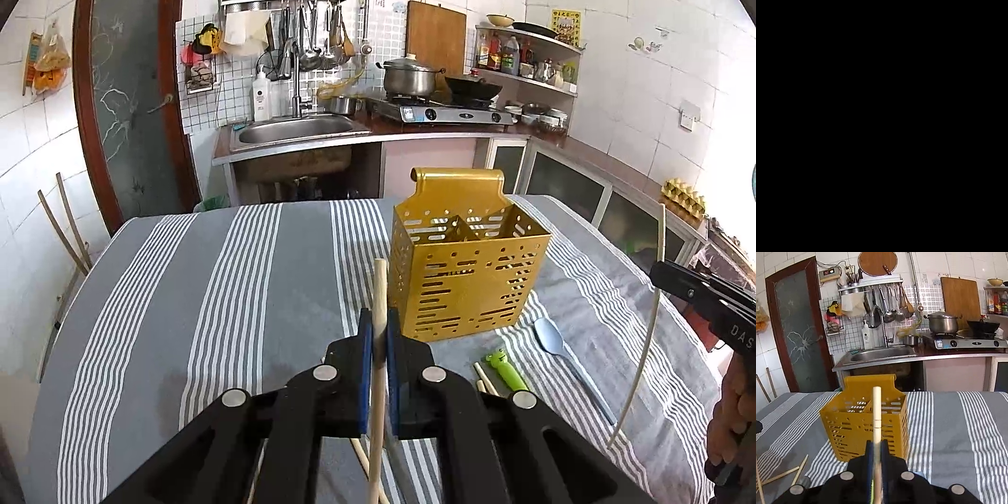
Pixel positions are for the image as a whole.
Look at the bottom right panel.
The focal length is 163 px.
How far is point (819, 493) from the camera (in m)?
0.07
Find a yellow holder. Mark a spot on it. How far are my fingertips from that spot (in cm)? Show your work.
Where the fingertips would meet: pixel (877, 446), depth ~ 12.9 cm
Yellow holder: pixel (865, 429), depth ~ 26.8 cm
Ahead = object depth - fingertip depth = 26.8 - 12.9 = 13.9 cm
Right of the fingertips ~ -1.9 cm
Down from the fingertips ~ 0.9 cm
Distance = sqrt(ahead**2 + right**2 + down**2) = sqrt(13.9**2 + (-1.9)**2 + 0.9**2) = 14.1 cm
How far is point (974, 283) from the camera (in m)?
1.11
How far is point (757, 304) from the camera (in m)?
1.22
